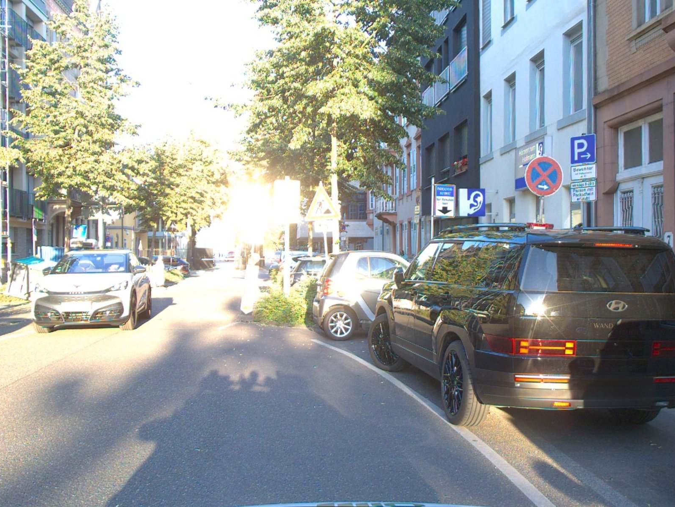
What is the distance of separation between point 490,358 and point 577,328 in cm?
72

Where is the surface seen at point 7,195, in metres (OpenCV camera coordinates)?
(-16.50, -2.77, 34.01)

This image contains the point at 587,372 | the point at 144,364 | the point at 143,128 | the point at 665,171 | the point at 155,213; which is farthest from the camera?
the point at 155,213

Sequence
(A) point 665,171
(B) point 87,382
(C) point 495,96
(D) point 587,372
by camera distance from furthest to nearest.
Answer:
(C) point 495,96 → (A) point 665,171 → (B) point 87,382 → (D) point 587,372

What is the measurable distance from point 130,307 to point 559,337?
994 cm

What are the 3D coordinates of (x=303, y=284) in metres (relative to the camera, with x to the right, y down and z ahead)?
(-0.88, 0.76, 17.90)

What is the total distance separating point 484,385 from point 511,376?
1.18ft

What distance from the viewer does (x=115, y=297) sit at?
1321 centimetres

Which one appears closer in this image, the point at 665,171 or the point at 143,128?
the point at 665,171

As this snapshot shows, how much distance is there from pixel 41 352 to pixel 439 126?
2025cm

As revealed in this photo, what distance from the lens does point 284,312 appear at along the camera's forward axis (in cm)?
1511

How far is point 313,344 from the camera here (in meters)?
11.3

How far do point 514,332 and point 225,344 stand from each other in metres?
6.92

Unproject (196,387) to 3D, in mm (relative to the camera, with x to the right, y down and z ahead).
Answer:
(-1592, 1438, 7686)

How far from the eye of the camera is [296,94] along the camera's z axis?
16536 mm

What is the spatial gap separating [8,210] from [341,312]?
2773 cm

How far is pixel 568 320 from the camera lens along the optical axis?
518 centimetres

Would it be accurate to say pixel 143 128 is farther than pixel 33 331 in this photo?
Yes

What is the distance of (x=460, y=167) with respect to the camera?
24.4 meters

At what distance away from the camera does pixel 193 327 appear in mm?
14547

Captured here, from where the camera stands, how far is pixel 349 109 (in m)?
15.7

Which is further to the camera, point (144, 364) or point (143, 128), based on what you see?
point (143, 128)

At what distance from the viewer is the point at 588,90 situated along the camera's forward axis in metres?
14.7
